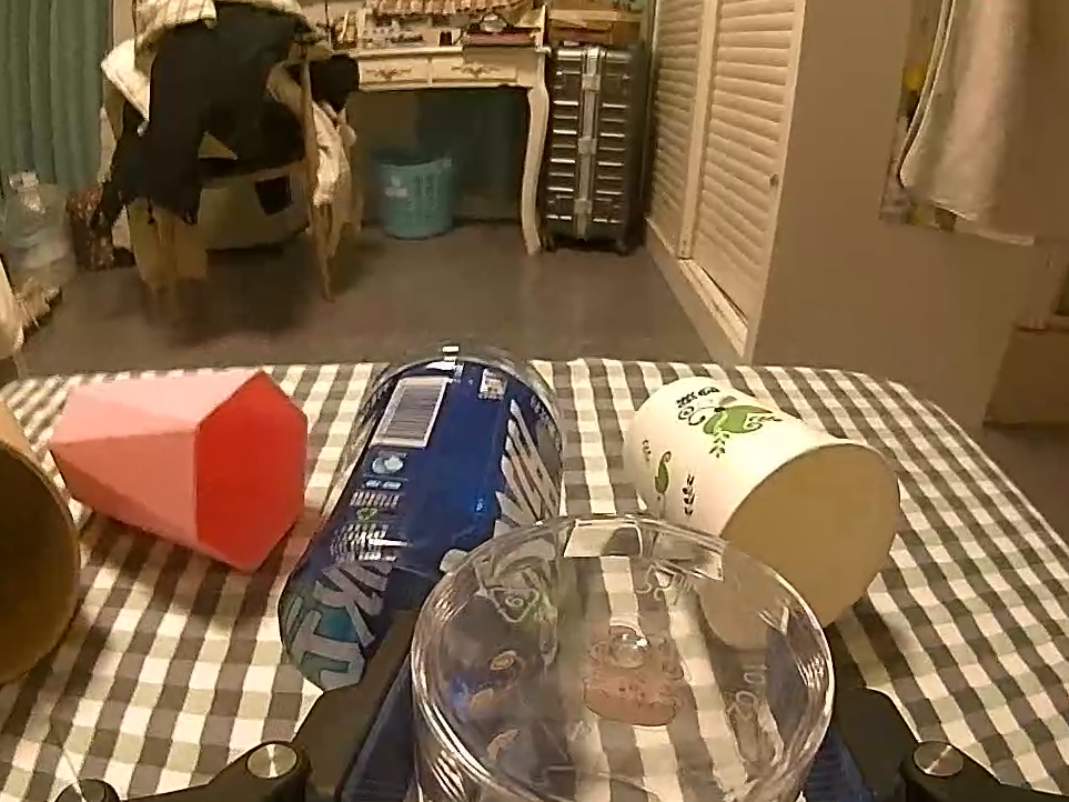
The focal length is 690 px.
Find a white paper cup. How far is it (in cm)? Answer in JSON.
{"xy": [723, 463], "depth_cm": 18.8}
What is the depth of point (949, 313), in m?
1.250
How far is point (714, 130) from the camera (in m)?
1.617
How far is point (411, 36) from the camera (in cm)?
188.2
